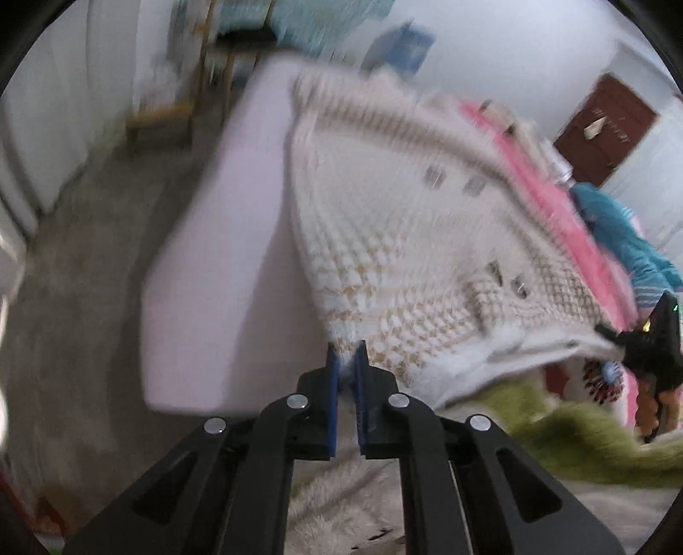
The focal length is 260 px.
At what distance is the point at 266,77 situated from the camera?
15.75 inches

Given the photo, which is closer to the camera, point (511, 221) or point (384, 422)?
point (384, 422)

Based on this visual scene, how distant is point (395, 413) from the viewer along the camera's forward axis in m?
0.071

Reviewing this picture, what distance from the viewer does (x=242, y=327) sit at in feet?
0.572

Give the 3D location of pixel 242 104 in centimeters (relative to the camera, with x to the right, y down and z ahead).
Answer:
(-16.2, -30.2, 33.2)

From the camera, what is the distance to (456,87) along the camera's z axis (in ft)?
4.695

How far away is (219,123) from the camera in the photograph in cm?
102.4

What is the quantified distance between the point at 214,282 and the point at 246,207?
0.080 meters

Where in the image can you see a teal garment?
(618, 240)

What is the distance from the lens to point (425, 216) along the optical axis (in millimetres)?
251

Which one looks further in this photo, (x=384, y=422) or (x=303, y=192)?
(x=303, y=192)

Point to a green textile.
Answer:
(597, 444)

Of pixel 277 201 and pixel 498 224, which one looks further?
pixel 498 224

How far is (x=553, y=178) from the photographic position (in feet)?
1.963

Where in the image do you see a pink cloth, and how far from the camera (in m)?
(551,201), 0.478 m

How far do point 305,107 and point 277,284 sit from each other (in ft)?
0.970

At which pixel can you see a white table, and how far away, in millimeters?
[222, 255], 195 millimeters

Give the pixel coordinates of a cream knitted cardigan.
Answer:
[410,240]

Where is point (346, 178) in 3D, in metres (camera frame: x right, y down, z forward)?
(0.005, -0.117, 0.263)

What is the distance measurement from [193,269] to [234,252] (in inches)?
1.43

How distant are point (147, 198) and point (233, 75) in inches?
48.58

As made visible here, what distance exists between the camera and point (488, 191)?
1.162 ft
